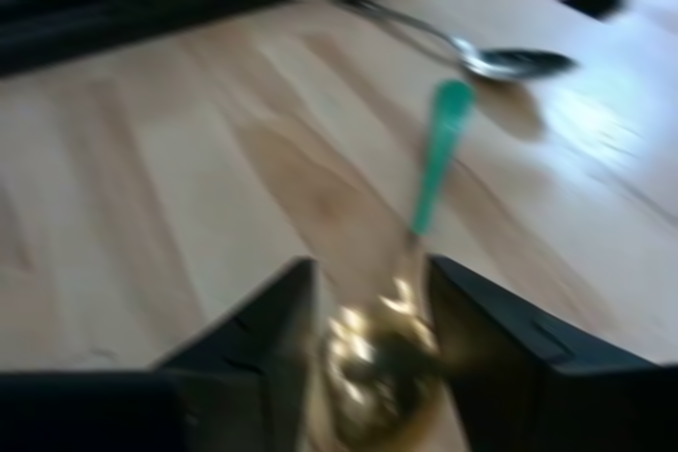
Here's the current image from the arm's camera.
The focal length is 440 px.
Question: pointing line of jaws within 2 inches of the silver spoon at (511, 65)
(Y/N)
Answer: N

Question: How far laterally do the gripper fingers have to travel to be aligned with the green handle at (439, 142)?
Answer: 1.5 inches to the right

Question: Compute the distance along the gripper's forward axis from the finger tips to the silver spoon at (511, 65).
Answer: approximately 5.9 inches

